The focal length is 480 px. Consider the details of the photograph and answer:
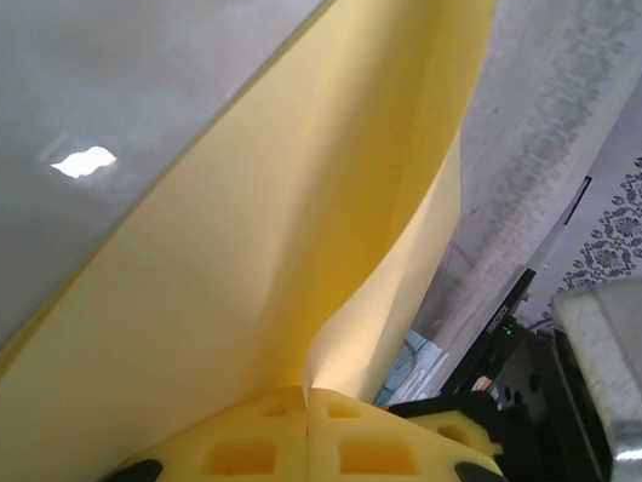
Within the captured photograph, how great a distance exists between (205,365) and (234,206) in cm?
2.7

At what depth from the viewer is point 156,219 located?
64 millimetres

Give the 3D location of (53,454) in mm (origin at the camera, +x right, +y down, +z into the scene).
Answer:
(-33, 27, 58)

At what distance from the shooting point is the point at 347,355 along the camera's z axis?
123mm

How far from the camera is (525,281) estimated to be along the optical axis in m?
0.492

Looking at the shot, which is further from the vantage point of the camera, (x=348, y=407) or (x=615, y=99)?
(x=615, y=99)

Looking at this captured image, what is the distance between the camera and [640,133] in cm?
59.2

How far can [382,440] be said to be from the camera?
0.234 feet

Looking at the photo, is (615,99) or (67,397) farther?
(615,99)

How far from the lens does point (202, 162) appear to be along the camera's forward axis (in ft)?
0.218

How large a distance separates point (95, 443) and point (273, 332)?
0.037 metres

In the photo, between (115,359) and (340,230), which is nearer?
(115,359)

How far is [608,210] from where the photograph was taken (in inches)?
26.06

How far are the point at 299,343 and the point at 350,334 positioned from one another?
0.80 inches

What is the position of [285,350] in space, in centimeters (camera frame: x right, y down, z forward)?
(-0.7, 2.3, 9.9)

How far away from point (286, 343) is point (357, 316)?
0.082 ft

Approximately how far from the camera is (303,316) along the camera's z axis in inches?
3.89

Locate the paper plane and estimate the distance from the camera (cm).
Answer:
(287,233), 8.8 cm
